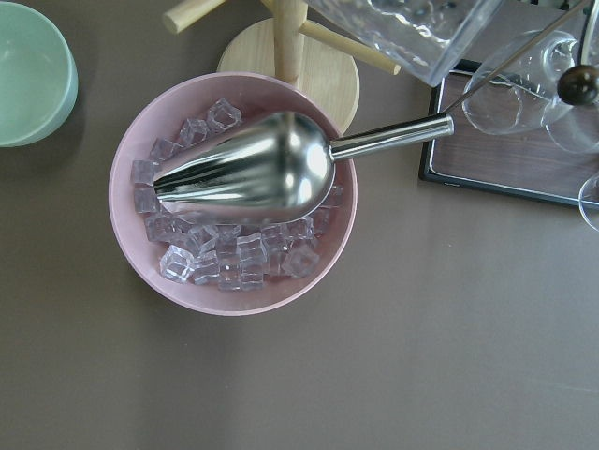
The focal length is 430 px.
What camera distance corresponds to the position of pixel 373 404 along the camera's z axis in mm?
432

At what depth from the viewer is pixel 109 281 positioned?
42.9 cm

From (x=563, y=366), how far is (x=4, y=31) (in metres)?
0.66

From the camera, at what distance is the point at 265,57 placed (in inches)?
17.97

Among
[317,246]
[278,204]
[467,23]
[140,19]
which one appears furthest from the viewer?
[140,19]

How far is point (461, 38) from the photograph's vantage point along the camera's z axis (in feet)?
0.66

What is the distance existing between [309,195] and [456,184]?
0.19m

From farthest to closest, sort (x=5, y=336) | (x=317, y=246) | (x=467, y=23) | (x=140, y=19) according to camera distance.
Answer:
1. (x=140, y=19)
2. (x=5, y=336)
3. (x=317, y=246)
4. (x=467, y=23)

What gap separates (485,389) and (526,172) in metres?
0.23

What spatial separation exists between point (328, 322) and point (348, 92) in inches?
9.38

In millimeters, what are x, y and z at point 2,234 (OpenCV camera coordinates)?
(-296, 11, 428)

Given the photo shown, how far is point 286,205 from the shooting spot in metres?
0.35

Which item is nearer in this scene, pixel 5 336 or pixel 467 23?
pixel 467 23

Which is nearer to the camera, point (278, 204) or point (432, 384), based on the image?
point (278, 204)

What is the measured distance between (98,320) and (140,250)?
117mm

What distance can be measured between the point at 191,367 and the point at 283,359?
90 millimetres

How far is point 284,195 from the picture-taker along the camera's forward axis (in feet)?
1.13

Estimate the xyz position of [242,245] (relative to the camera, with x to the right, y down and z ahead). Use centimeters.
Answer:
(-5.1, 1.9, 38.4)

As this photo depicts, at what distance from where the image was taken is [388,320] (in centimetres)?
44.0

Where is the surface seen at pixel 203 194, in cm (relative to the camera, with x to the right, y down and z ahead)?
(-8.0, -2.4, 35.5)

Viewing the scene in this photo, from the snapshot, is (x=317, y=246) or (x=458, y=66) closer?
(x=317, y=246)

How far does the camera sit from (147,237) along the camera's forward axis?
38.0cm

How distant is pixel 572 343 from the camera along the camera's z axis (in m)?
0.45
